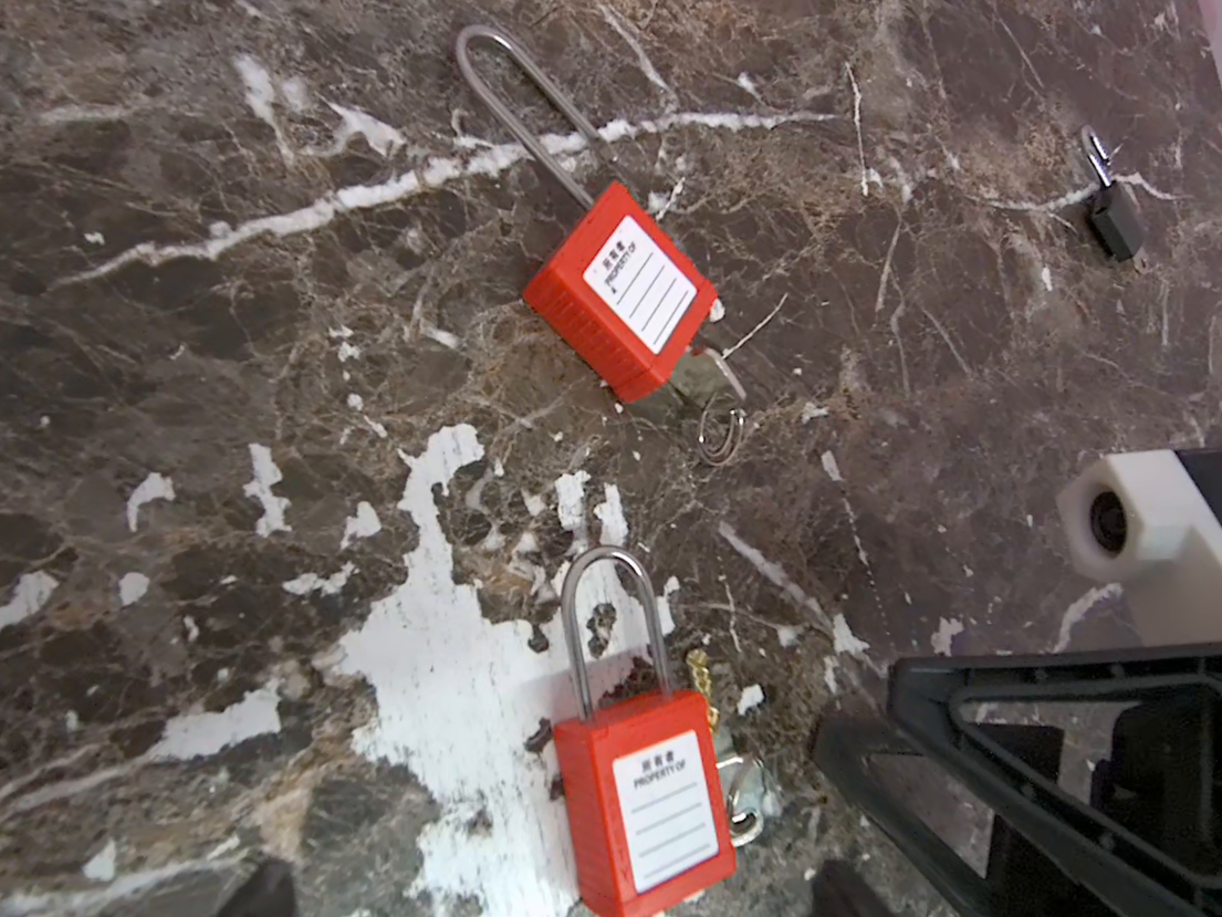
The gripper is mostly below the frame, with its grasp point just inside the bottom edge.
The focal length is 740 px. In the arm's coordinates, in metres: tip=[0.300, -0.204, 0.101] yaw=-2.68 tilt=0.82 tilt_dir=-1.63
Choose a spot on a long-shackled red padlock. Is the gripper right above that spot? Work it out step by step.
Long-shackled red padlock: at (638, 752)
Spot straight below the gripper: (350, 794)
Error right in the picture ≈ 0.067 m
Error up in the picture ≈ 0.007 m
Picture right, in the arm's axes = (cos(yaw), sin(yaw)) = (cos(-2.68), sin(-2.68)) = (-0.895, -0.445)
Picture up, in the arm's axes = (-sin(yaw), cos(yaw)) = (0.445, -0.895)
Move = error right × picture right + error up × picture up = 0.067 × (-0.895, -0.445) + 0.007 × (0.445, -0.895) = (-0.057, -0.036) m
Target = tip + move = (0.300, -0.204) + (-0.057, -0.036) = (0.243, -0.240) m
Length of the move = √((-0.057)² + (-0.036)²) = 0.067 m
Lined up (within 0.02 m)? 0.067 ≥ 0.02, so no
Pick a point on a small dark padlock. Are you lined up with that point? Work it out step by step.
Small dark padlock: at (1110, 209)
Spot straight below the gripper: (350, 794)
Error right in the picture ≈ 0.371 m
Error up in the picture ≈ 0.236 m
Picture right, in the arm's axes = (cos(yaw), sin(yaw)) = (cos(-2.68), sin(-2.68)) = (-0.895, -0.445)
Picture up, in the arm's axes = (-sin(yaw), cos(yaw)) = (0.445, -0.895)
Move = error right × picture right + error up × picture up = 0.371 × (-0.895, -0.445) + 0.236 × (0.445, -0.895) = (-0.227, -0.376) m
Target = tip + move = (0.300, -0.204) + (-0.227, -0.376) = (0.073, -0.580) m
Length of the move = √((-0.227)² + (-0.376)²) = 0.439 m
Lined up (within 0.02 m)? 0.439 ≥ 0.02, so no
